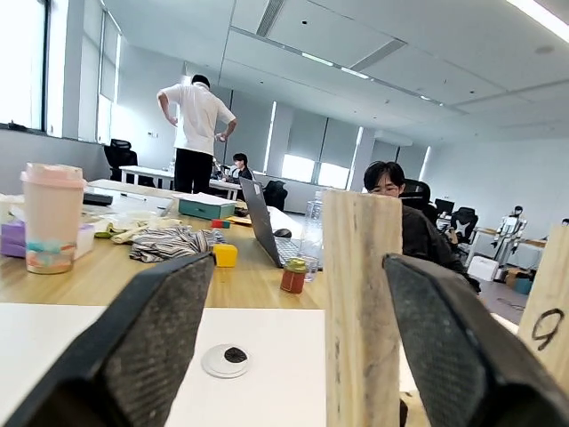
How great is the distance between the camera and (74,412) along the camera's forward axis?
0.046 m

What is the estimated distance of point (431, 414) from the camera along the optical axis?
2.65 inches

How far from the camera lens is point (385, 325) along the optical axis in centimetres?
11.4

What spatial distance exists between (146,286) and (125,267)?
533mm

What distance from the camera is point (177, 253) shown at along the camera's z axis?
1.965 ft

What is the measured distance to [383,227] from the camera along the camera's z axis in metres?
0.107

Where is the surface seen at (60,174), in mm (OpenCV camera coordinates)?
(-379, -98, 440)

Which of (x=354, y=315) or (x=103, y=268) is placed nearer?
(x=354, y=315)

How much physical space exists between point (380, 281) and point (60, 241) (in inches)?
21.61

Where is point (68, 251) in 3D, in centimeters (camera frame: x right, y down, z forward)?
(-38.5, 2.8, 46.1)

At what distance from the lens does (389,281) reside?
0.296 feet

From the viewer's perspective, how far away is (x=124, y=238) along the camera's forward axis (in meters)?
0.630

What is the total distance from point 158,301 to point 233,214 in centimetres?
118.5

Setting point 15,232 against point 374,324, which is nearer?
point 374,324

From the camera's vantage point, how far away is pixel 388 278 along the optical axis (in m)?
0.091

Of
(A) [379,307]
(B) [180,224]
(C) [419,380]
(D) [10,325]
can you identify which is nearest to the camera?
(C) [419,380]

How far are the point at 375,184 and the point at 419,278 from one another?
1370mm

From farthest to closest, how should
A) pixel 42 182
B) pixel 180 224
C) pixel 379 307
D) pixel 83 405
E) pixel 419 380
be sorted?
1. pixel 180 224
2. pixel 42 182
3. pixel 379 307
4. pixel 419 380
5. pixel 83 405

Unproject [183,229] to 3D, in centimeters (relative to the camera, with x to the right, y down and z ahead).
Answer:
(-28.1, -1.2, 69.1)

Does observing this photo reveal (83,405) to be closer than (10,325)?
Yes

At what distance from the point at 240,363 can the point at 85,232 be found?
432mm

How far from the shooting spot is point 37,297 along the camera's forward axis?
0.370m

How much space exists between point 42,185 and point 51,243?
9.4 centimetres
